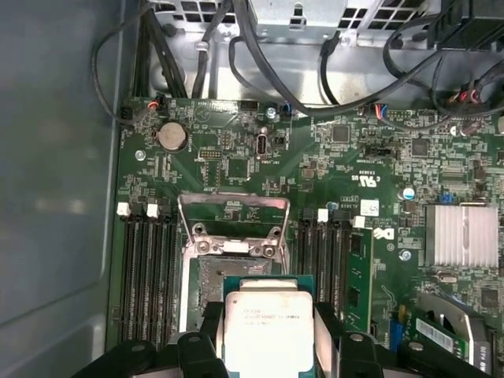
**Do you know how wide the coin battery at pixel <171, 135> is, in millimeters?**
22

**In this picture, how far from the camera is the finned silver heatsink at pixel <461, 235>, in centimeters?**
21.0

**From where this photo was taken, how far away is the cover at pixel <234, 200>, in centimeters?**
22.6

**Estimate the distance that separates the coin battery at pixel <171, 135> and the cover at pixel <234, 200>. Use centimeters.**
6.5

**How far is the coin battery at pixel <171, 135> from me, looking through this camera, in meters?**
0.223

